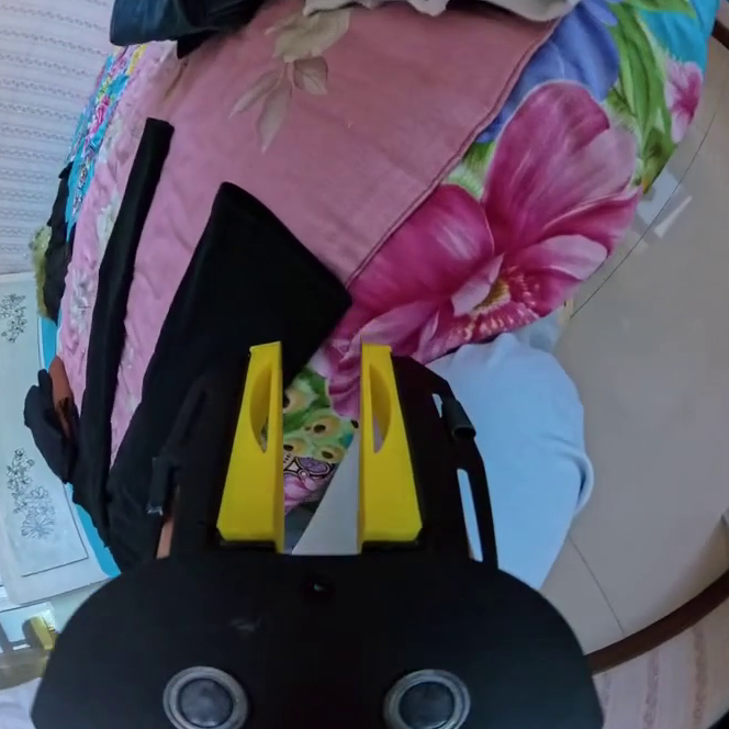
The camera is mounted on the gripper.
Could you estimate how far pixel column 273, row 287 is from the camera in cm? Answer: 17.0
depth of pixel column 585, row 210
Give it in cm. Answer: 12.5
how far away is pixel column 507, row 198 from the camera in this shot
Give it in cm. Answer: 12.7
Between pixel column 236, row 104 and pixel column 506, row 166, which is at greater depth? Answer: pixel column 236, row 104
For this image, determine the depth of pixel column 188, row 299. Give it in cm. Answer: 20.7
